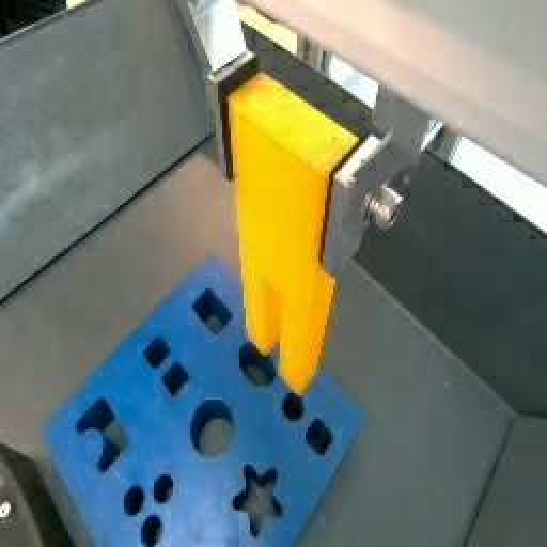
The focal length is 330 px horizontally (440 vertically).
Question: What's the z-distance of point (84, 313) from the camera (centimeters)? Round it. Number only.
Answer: 43

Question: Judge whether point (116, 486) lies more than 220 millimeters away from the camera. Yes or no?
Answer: yes

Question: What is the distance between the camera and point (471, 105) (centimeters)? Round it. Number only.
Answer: 7

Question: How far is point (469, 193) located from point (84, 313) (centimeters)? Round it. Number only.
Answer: 46

